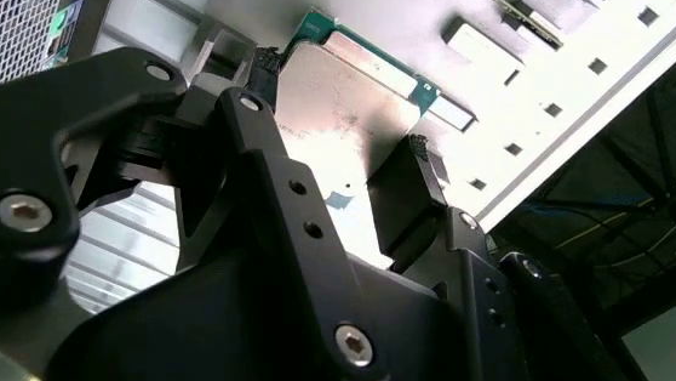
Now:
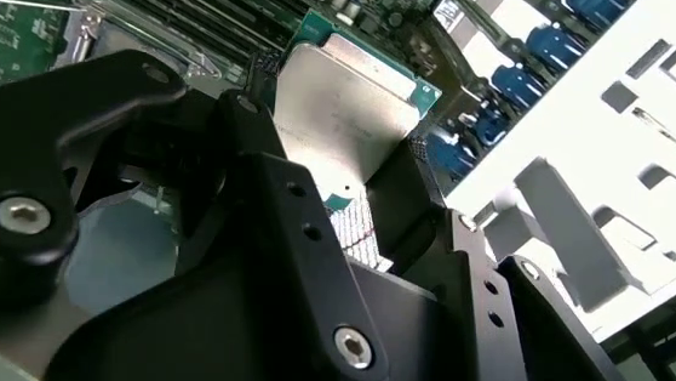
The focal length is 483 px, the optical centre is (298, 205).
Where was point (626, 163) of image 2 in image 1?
[418, 10]
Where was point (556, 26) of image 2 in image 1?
out of view
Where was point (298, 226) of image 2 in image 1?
on the gripper
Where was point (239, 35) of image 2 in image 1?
out of view
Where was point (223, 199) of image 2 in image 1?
on the gripper
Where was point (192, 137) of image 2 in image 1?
on the gripper
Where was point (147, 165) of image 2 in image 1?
on the gripper
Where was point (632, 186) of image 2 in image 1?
[433, 42]
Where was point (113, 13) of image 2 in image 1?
out of view
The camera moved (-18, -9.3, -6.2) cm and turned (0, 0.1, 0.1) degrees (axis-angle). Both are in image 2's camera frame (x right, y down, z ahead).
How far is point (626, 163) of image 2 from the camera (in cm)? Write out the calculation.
In image 1: (418, 10)
Lens distortion: small
Corrected for the turn = (418, 10) rotated by (0, -0.1, -0.1) degrees = (417, 10)
Disparity in x = 417 − 626 = -209 px
Pixels from centre = 417 − 298 = 119 px
Depth = (focal length × move right − pixels from centre × move ahead) / disparity = (483 × (-18) − 119 × (-6.2)) / (-209) = (-8694 − (-737.8)) / (-209) = -7956.2 / (-209) = 38.1 cm
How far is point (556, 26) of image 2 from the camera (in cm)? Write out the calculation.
In image 1: out of view, so can't triangulate
Depth ≈ 19.4 cm
